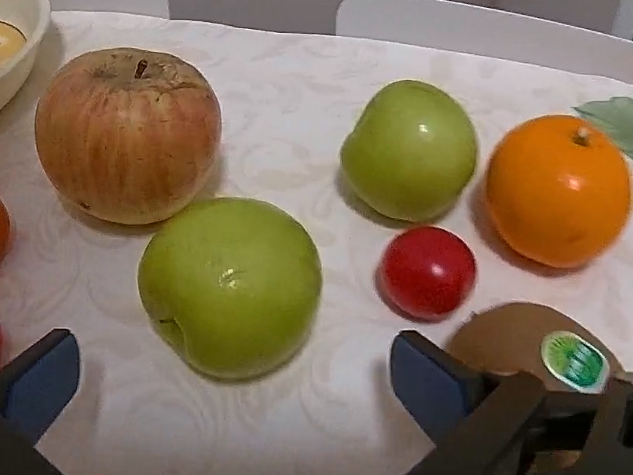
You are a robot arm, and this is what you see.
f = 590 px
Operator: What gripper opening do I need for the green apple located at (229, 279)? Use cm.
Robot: 5.3
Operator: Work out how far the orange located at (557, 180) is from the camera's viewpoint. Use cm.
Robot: 18.0
